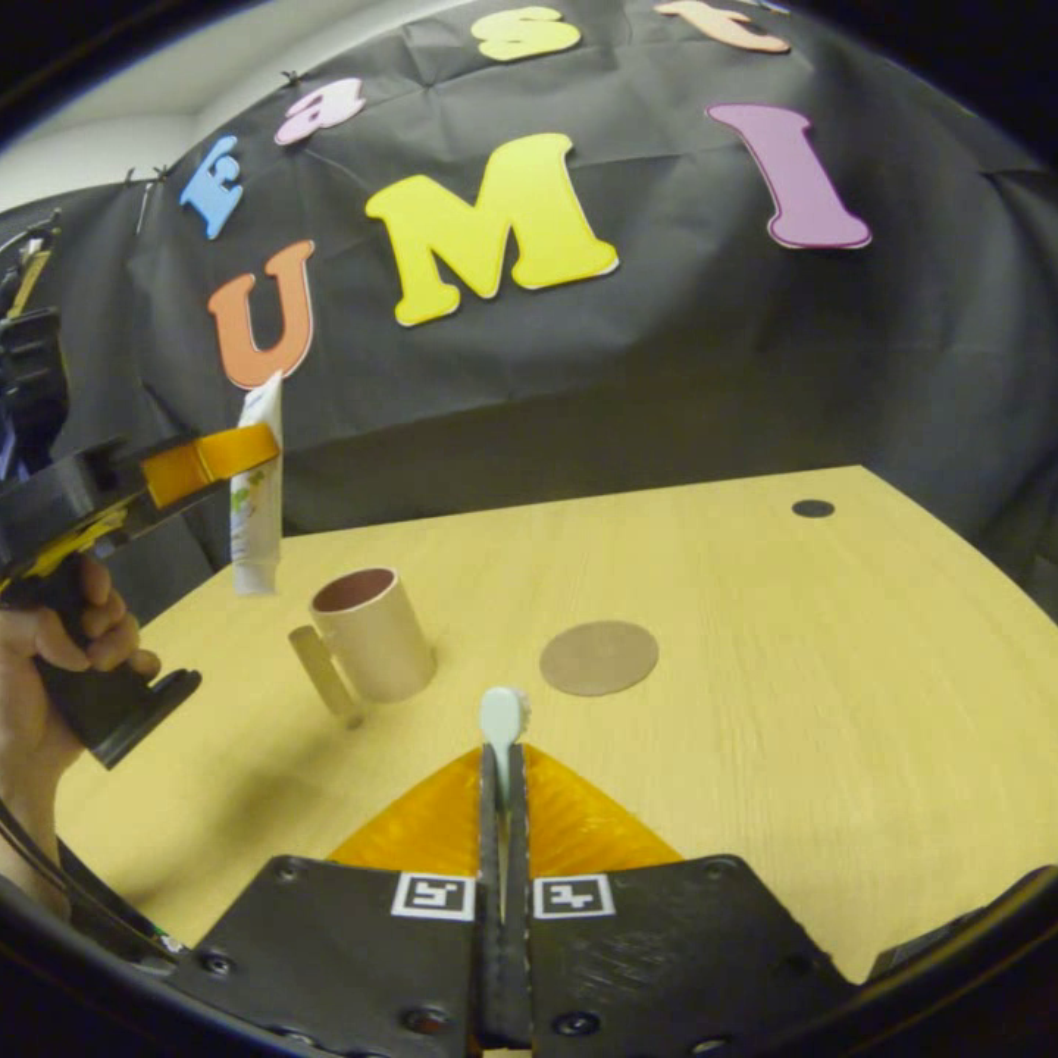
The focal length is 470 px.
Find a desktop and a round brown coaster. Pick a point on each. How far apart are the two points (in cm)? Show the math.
Desktop: at (817, 706), depth: about 23.4 cm
Round brown coaster: at (598, 657), depth: about 34.1 cm
Gap in the image plane: about 12.8 cm
Depth gap = 34.1 - 23.4 = 10.7 cm
Total distance = sqrt(gap in the image plane^2 + depth gap^2) = sqrt(12.8^2 + 10.7^2) = 16.7 cm
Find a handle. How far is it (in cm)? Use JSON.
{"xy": [325, 673], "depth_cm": 28.4}
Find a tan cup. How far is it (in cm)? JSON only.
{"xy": [375, 635], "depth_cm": 30.8}
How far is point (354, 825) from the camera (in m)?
0.222
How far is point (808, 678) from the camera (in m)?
0.259
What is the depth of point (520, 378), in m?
0.634
